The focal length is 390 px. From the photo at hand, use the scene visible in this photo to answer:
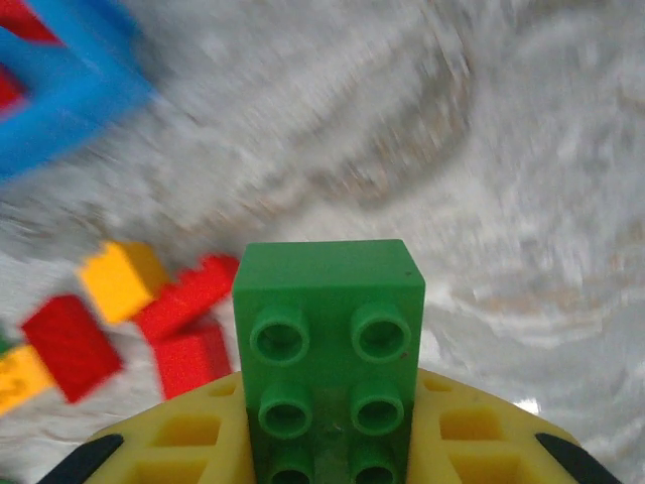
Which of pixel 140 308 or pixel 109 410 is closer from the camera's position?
pixel 140 308

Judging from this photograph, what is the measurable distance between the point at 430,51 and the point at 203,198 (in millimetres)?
167

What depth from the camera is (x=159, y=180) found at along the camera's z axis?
0.259 metres

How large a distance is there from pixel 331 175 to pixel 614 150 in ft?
0.523

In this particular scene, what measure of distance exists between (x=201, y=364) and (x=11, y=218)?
0.604 ft

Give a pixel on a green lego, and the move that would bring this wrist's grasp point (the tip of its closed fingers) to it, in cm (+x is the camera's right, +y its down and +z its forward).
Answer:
(328, 333), offset (0.0, -2.0, -2.5)

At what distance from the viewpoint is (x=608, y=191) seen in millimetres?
217

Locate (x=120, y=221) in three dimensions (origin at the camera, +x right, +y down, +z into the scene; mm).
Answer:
(-137, -14, 264)

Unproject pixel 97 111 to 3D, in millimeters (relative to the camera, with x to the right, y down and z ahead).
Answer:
(-131, -76, 226)

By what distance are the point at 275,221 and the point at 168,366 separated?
0.105 m

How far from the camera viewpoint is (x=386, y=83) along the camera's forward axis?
0.776 feet

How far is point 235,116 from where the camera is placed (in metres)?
0.252

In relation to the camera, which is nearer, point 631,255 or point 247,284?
point 247,284

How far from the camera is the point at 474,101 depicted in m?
0.229

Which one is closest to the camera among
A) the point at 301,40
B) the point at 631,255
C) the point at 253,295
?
the point at 253,295

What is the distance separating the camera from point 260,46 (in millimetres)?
249

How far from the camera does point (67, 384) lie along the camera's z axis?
24.5cm

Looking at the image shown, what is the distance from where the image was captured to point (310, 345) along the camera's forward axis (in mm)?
69
